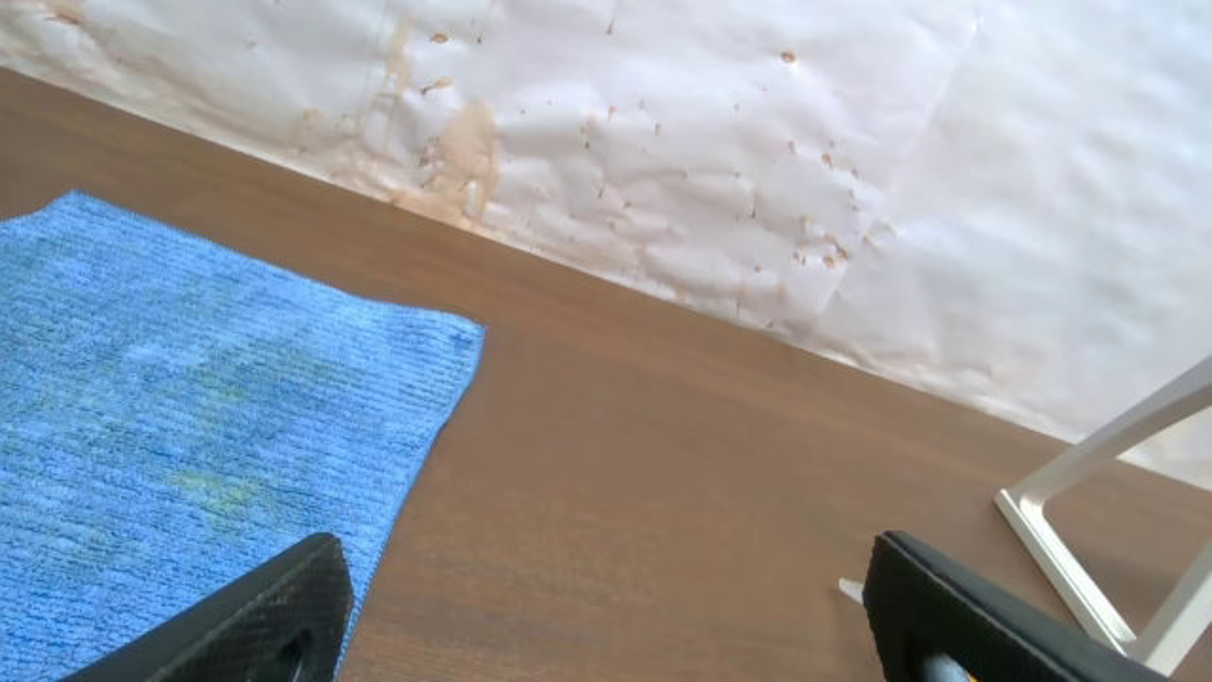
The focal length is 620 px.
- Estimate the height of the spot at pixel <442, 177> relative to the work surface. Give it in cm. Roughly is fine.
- 4 cm
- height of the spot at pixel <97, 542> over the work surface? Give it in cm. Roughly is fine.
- 0 cm
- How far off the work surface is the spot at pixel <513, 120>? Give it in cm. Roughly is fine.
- 11 cm
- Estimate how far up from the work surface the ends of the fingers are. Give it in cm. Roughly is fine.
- 17 cm
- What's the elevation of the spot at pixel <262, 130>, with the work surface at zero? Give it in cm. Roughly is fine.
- 2 cm
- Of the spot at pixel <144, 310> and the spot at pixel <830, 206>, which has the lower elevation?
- the spot at pixel <144, 310>
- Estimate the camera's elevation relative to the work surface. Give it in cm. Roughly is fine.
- 25 cm
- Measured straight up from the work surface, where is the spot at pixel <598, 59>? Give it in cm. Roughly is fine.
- 19 cm
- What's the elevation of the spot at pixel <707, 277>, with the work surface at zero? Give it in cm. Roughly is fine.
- 4 cm
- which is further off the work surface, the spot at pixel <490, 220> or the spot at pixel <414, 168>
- the spot at pixel <414, 168>
